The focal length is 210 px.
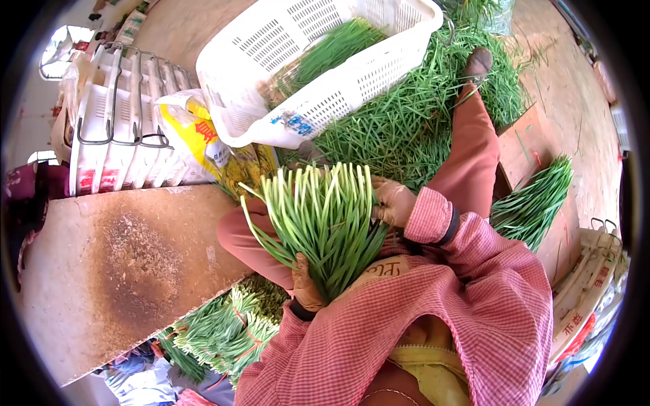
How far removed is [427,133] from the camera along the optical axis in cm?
55.9

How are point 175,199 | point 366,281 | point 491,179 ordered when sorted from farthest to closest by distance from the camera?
point 175,199, point 491,179, point 366,281

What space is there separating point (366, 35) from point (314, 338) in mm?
932

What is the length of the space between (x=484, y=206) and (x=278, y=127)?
0.521 meters

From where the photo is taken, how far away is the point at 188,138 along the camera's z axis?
443 mm

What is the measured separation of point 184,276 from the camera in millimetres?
426

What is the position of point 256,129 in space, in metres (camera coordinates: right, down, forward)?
(-0.146, -0.177, 0.444)

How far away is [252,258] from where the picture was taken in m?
0.428

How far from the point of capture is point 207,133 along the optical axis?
500 millimetres

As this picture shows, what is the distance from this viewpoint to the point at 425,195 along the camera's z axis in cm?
28.0

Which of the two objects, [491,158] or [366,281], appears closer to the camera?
[366,281]

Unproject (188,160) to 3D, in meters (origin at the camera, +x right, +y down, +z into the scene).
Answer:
(-0.365, -0.124, 0.489)

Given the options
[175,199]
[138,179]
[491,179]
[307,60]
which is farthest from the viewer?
[307,60]

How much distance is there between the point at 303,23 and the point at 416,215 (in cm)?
82.2

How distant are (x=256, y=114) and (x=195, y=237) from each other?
0.485m

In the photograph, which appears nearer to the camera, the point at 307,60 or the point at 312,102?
the point at 312,102

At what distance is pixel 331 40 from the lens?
636 mm

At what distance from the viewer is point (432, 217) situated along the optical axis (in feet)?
0.860

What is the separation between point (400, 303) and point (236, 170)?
678mm

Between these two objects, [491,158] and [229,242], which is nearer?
[491,158]

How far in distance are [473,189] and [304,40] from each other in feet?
2.753

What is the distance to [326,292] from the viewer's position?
0.351 m

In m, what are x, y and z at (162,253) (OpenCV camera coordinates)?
(-0.399, 0.123, 0.407)
